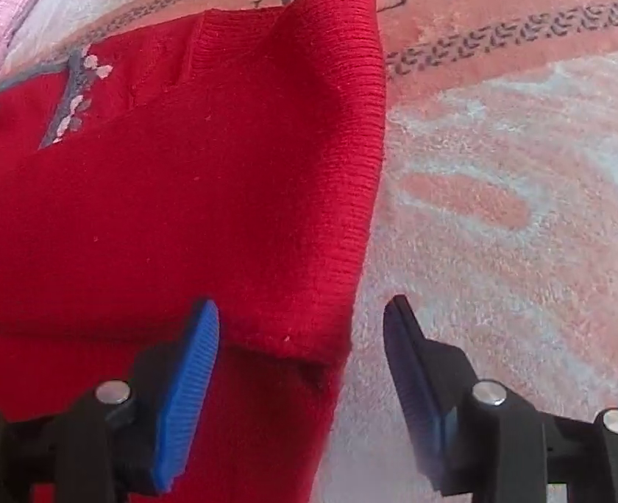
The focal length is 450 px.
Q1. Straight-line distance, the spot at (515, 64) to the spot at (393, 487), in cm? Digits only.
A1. 15.1

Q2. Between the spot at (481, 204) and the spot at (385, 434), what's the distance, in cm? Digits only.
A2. 7.9

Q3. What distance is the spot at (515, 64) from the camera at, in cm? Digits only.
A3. 14.3

